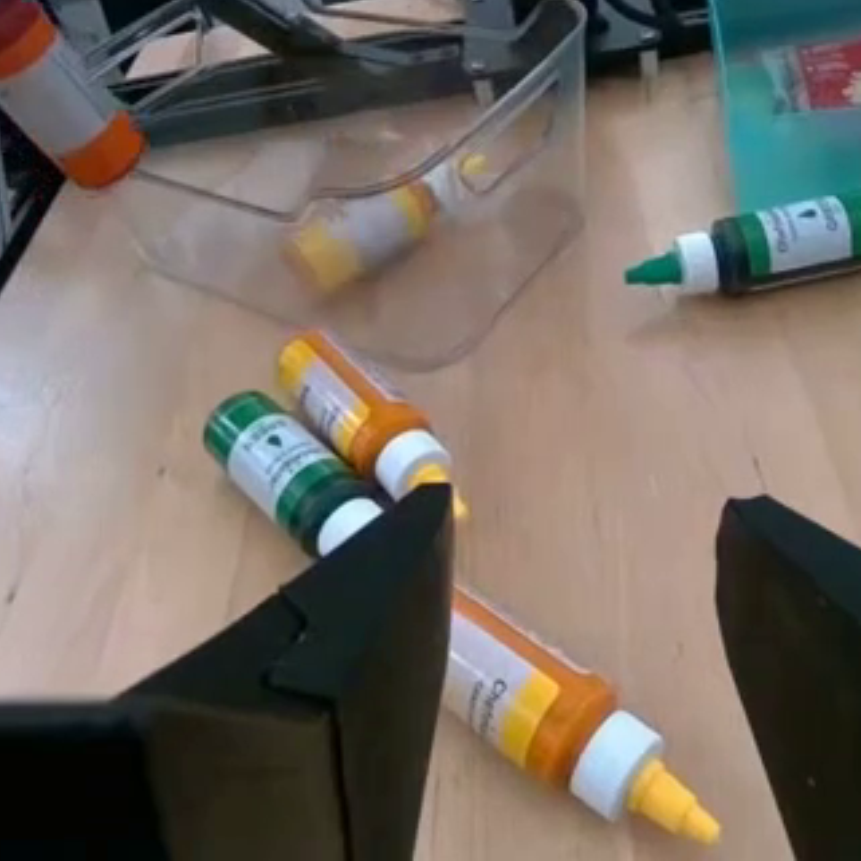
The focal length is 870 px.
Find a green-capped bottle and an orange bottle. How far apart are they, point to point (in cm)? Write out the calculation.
Green-capped bottle: pixel (797, 242), depth: about 37.7 cm
Orange bottle: pixel (350, 403), depth: about 34.9 cm
Difference across the image: about 20.1 cm
Depth difference = 37.7 - 34.9 = 2.8 cm
Total distance = sqrt(difference across the image^2 + depth difference^2) = sqrt(20.1^2 + 2.8^2) = 20.3 cm
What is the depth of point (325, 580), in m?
0.076
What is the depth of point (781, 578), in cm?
8.4
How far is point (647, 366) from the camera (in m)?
0.383
